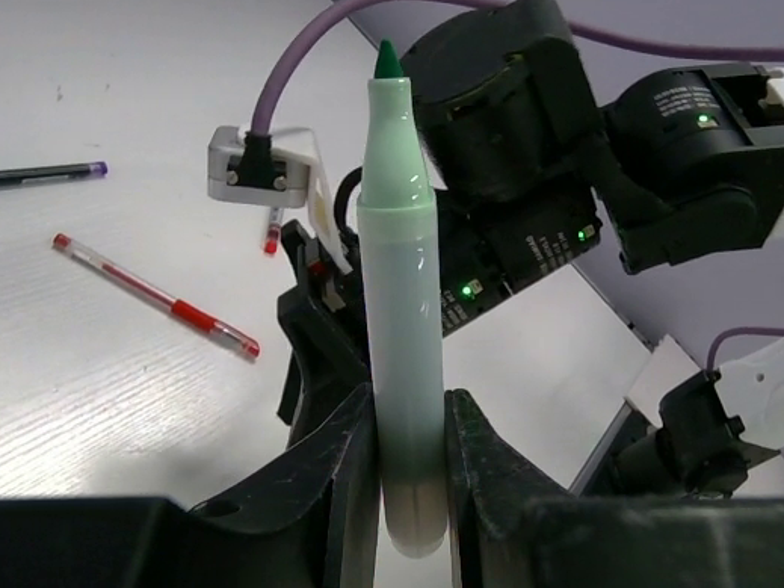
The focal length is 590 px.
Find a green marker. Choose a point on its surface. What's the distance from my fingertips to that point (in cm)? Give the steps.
Where the fingertips would meet: pixel (414, 398), depth ≈ 14.9 cm
Green marker: pixel (404, 310), depth ≈ 10.3 cm
Ahead = object depth - fingertip depth = 10.3 - 14.9 = -4.6 cm
Right of the fingertips ≈ 0.0 cm
Down from the fingertips ≈ -2.0 cm
Distance = √(ahead² + right² + down²) = √((-4.6)² + 0.0² + (-2.0)²) = 5.0 cm
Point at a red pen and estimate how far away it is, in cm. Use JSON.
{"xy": [154, 298], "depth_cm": 39.9}
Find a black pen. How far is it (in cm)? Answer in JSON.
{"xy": [26, 176], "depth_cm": 39.2}
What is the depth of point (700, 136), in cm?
23.8
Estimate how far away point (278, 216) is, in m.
0.505
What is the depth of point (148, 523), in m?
0.034
